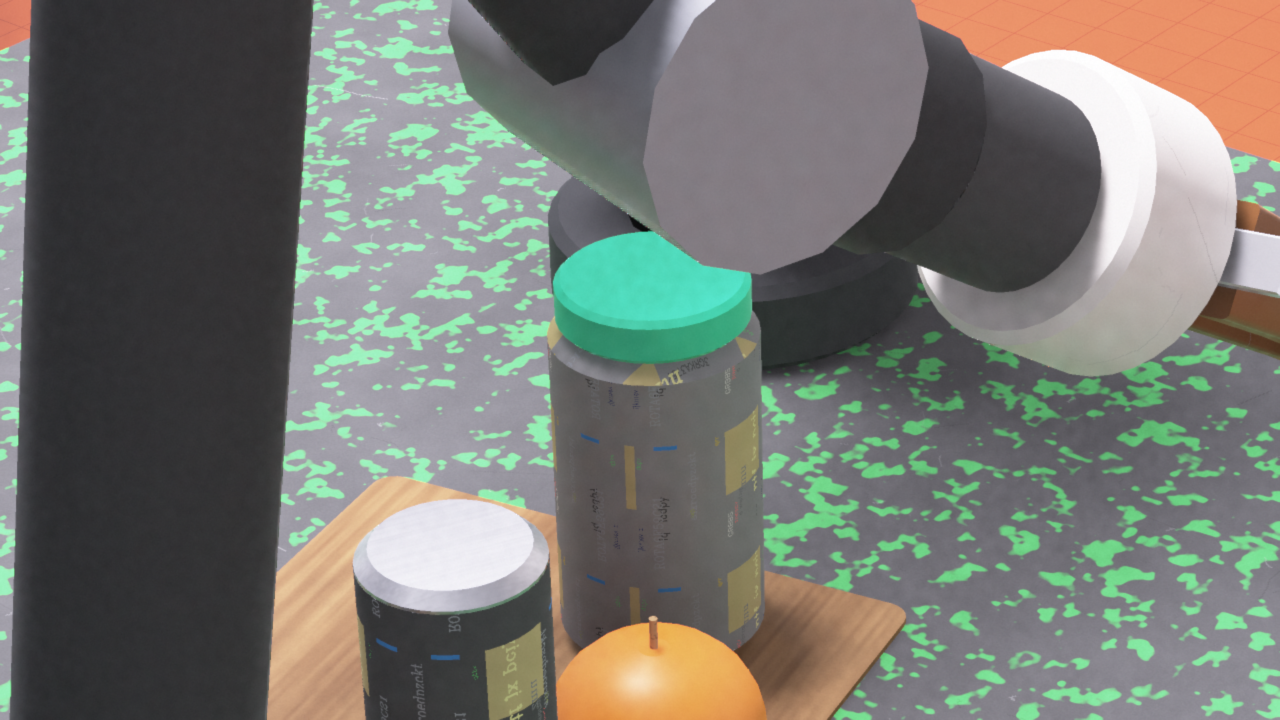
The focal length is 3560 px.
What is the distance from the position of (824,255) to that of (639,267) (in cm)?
21.8

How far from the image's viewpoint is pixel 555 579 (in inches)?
46.61

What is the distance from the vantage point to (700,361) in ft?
3.542

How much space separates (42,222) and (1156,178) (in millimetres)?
268

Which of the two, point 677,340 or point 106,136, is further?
point 677,340

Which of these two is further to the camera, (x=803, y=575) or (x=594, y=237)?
(x=594, y=237)

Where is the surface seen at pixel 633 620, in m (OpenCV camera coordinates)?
(-0.002, 0.082, 1.120)

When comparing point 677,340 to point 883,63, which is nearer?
point 883,63

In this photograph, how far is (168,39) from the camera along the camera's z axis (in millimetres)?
677

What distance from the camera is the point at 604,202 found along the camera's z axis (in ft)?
4.417

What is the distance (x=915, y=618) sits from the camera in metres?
1.161

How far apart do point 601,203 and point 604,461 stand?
26.8cm

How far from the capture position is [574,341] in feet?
3.556

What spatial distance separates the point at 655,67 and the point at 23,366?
0.143 m

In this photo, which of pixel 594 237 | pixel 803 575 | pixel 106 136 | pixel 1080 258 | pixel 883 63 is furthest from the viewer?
pixel 594 237

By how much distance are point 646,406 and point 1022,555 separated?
6.96 inches

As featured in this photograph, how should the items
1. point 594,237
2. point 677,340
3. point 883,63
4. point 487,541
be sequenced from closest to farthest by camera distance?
point 883,63 < point 487,541 < point 677,340 < point 594,237

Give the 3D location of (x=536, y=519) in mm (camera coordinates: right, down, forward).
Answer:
(-35, 55, 1216)

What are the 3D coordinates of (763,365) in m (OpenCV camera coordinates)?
(0.045, 0.002, 1.298)

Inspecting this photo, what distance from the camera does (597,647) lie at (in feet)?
3.444

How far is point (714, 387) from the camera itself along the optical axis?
1082 mm

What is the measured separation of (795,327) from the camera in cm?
129.3

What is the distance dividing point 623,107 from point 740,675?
35.1cm
